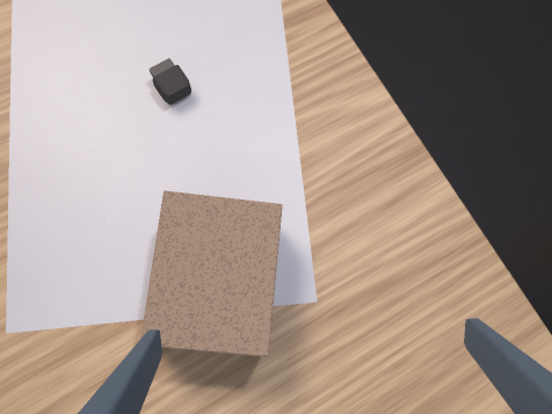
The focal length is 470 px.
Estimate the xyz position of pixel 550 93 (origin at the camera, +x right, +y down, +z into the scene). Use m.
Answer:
(0.793, -0.328, 1.373)

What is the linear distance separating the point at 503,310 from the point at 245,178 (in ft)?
0.864

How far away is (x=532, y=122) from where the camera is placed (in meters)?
1.343

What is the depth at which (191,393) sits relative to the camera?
14.99 inches

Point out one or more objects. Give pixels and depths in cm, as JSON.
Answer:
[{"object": "box", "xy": [213, 274], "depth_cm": 34.5}, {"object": "plug", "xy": [171, 81], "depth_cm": 43.2}]

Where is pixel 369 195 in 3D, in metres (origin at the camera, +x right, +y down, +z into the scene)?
(0.087, -0.011, 0.440)

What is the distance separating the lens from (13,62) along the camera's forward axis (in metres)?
0.445

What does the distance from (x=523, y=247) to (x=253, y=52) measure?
1059 mm

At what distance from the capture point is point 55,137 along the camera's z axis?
0.429 meters

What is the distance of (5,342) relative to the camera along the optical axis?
0.380 metres

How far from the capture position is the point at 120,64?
1.487 ft

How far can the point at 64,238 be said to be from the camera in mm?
406

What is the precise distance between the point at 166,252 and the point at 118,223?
0.293 ft

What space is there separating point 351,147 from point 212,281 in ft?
0.637

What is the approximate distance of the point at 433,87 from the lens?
1.345 metres
